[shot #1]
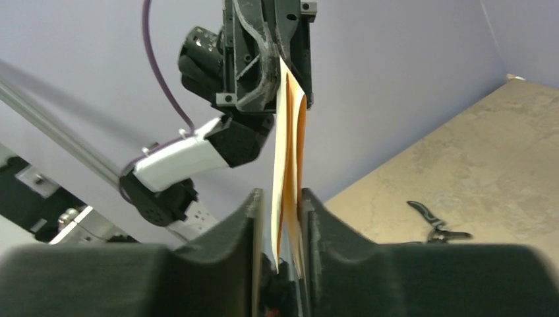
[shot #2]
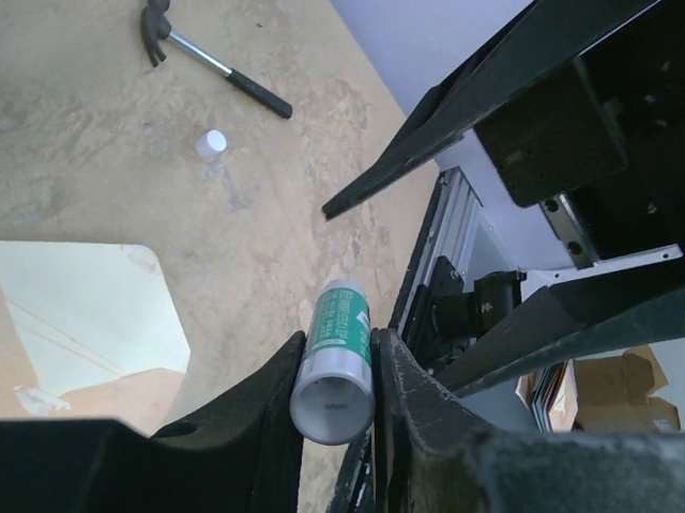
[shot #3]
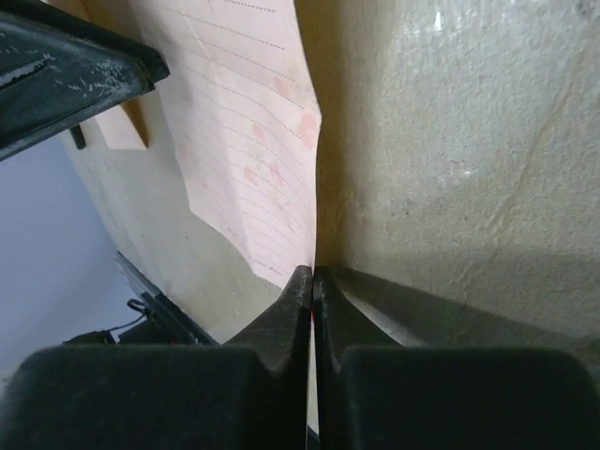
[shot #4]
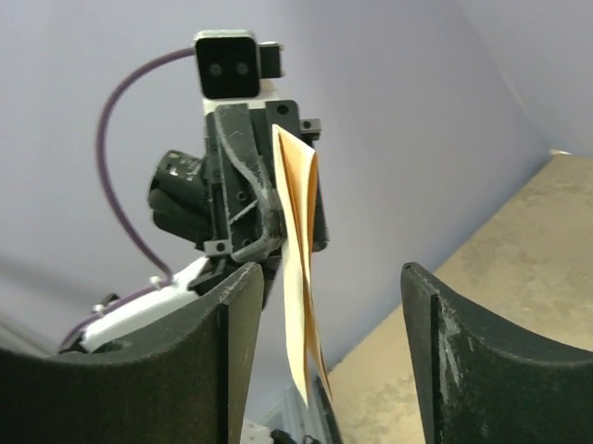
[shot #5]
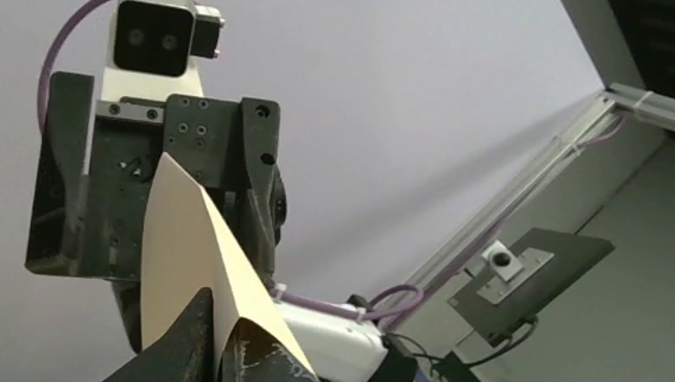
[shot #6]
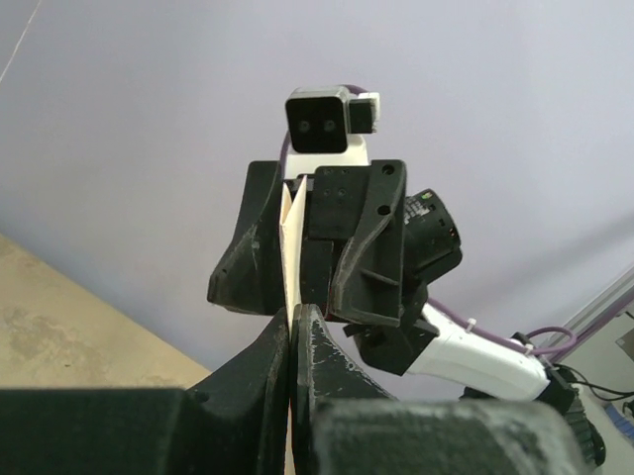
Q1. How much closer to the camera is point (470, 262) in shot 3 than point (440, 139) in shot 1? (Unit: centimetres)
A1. 64.8

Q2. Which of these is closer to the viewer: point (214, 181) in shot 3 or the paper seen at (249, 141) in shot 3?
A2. paper seen at (249, 141) in shot 3

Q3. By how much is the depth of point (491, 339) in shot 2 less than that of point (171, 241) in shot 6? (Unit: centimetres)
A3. 60.4

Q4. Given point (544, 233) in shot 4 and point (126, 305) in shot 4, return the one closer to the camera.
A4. point (126, 305) in shot 4

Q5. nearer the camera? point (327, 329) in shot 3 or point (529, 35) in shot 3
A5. point (529, 35) in shot 3

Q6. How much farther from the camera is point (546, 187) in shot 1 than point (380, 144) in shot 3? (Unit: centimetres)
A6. 38.8

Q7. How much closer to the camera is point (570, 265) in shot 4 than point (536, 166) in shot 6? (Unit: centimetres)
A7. 9.8

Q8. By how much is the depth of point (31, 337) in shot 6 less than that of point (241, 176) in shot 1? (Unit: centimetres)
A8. 26.3

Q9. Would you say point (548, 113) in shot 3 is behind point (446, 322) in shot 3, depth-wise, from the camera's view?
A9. no

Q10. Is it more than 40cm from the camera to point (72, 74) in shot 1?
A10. yes

